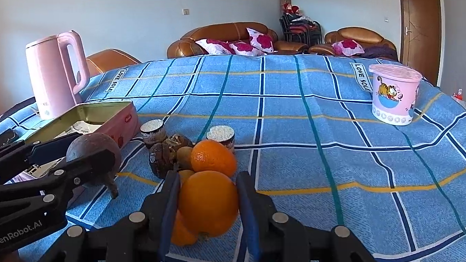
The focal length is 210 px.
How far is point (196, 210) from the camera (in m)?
0.099
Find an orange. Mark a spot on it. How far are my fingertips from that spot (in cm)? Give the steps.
Where the fingertips would meet: pixel (208, 180), depth: about 12.9 cm
Orange: pixel (210, 156), depth: about 19.3 cm
Forward = object depth - fingertip depth = 19.3 - 12.9 = 6.4 cm
Right of the fingertips: about 0.3 cm
Down from the fingertips: about -0.5 cm
Total distance = sqrt(forward^2 + right^2 + down^2) = sqrt(6.4^2 + 0.3^2 + (-0.5)^2) = 6.4 cm
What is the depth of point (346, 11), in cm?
290.4
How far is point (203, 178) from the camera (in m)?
0.110
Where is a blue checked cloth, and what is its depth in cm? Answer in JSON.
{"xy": [330, 165], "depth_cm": 19.3}
